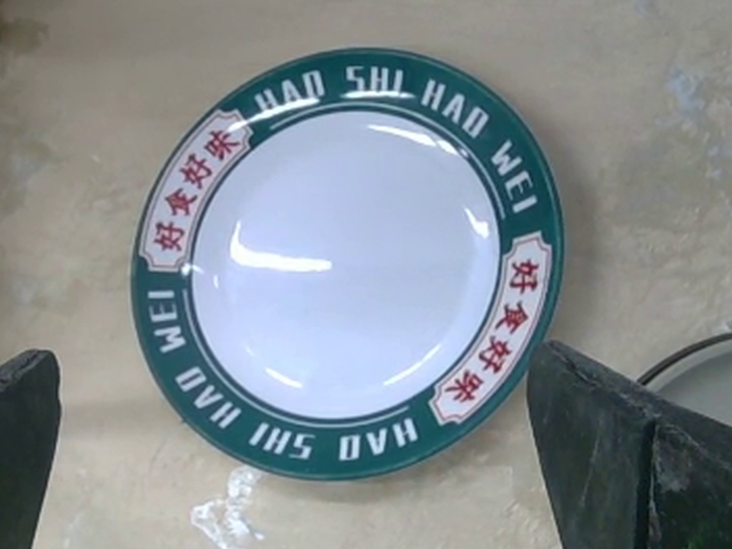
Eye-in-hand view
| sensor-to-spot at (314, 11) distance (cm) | 42.7 |
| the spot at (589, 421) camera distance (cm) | 12.1 |
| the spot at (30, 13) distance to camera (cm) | 48.1 |
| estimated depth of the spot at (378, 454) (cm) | 33.8 |
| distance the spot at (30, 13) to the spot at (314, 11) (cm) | 18.8 |
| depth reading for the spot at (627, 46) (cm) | 37.8 |
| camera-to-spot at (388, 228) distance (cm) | 37.8 |
